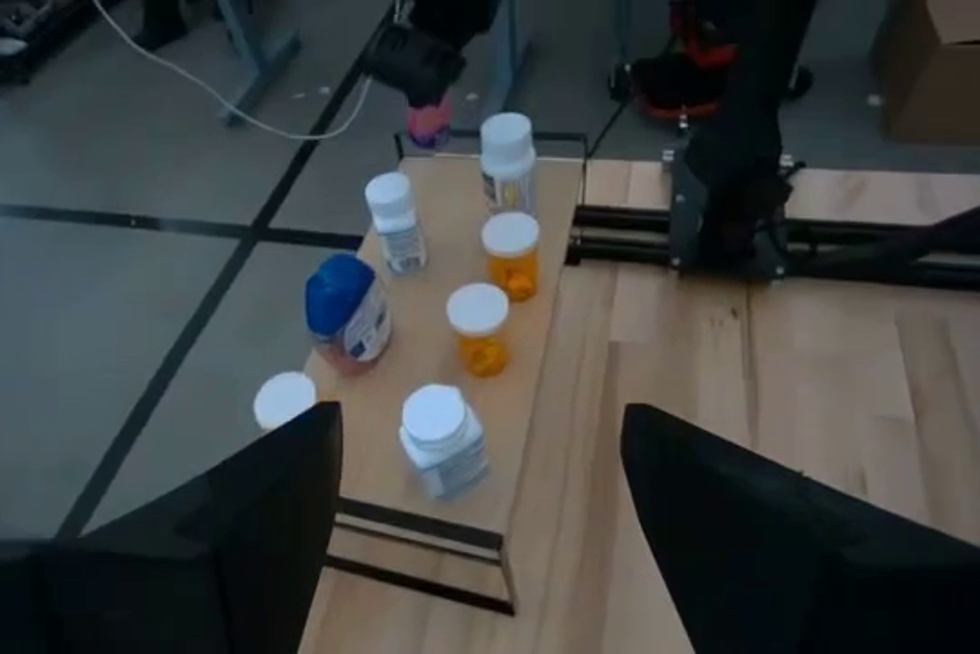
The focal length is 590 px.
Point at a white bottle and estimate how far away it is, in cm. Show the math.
Position in the image: (389, 197)
Edge pixels: (383, 176), (411, 271)
Size in the image = sqrt((411 - 383)**2 + (271 - 176)**2) = 99 px
True size ~ 8.8 cm
Depth = focal length * true size / size in the image = 590 * 8.8 / 99 = 52.4 cm
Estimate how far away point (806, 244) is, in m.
0.66
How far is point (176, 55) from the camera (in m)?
3.15
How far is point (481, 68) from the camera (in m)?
2.56
